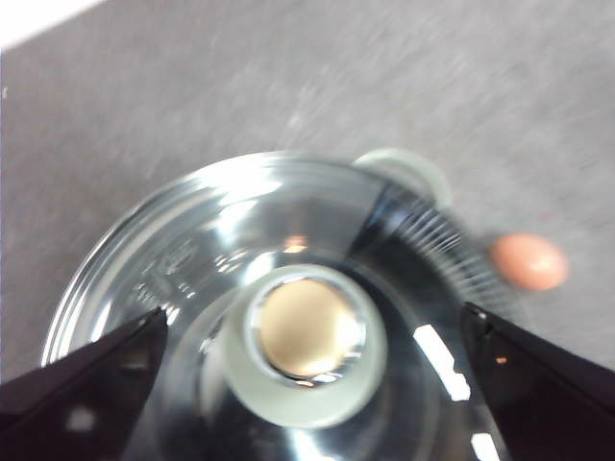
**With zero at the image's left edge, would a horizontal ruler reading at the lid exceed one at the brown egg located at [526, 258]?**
no

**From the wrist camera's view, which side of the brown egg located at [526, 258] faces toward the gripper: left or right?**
left

